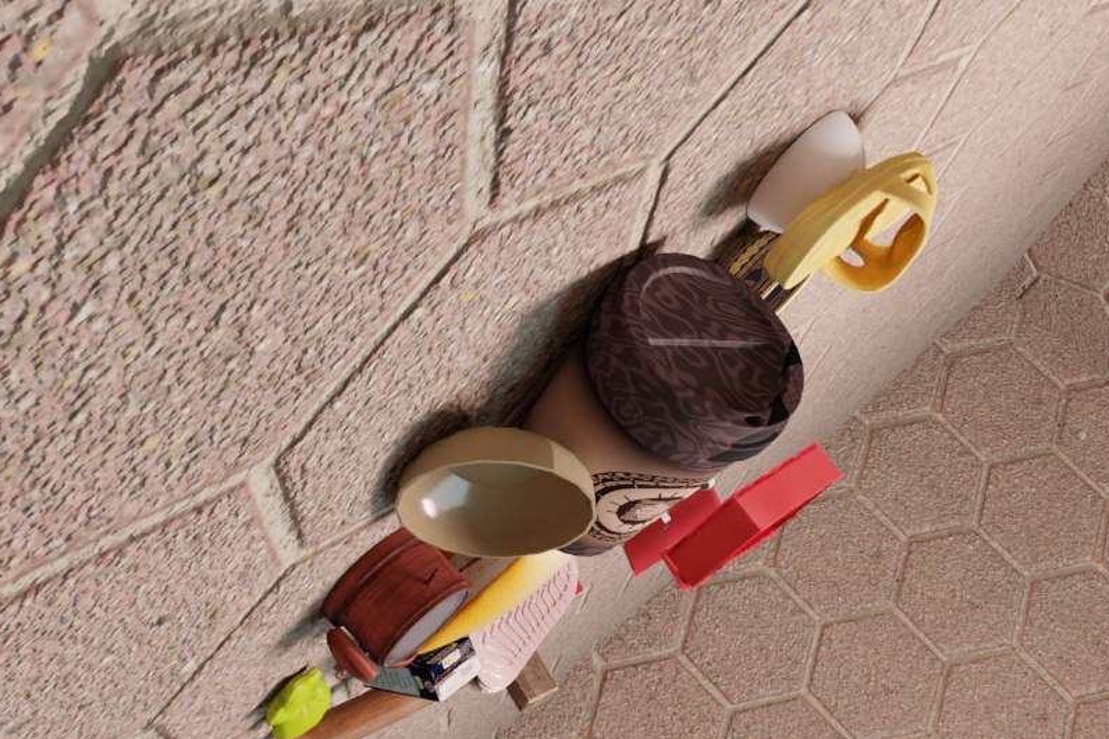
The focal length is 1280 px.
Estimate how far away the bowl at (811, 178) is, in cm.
108.4
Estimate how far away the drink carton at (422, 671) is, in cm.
127.6
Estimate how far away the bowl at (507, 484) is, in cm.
96.8
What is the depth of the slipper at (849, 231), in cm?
106.9
